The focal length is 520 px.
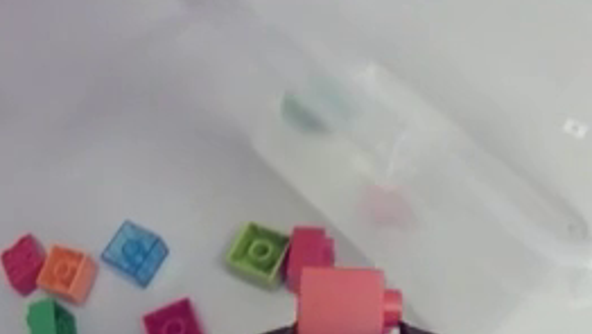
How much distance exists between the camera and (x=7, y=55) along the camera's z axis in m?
0.528

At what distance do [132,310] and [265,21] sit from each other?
21.7cm

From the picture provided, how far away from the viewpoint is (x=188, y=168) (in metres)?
0.383

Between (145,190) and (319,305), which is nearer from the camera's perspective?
(319,305)

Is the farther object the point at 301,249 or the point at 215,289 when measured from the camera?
the point at 215,289

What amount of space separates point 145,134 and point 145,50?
11.5 cm

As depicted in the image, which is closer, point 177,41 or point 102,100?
point 102,100

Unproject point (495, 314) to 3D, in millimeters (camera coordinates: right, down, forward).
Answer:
(119, 88, 283)

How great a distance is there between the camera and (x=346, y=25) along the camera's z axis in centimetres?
41.1

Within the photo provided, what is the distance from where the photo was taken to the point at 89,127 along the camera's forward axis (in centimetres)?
42.6

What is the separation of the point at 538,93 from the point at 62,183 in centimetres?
36.3

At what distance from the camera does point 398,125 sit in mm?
149

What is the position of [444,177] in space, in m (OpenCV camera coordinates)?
(0.041, 0.003, 0.137)

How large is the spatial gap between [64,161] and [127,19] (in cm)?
19.6

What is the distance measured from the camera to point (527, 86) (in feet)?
1.015

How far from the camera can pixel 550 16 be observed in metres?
0.267

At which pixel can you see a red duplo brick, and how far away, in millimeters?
(340, 326), 100 millimeters

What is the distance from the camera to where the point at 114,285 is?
0.328 m
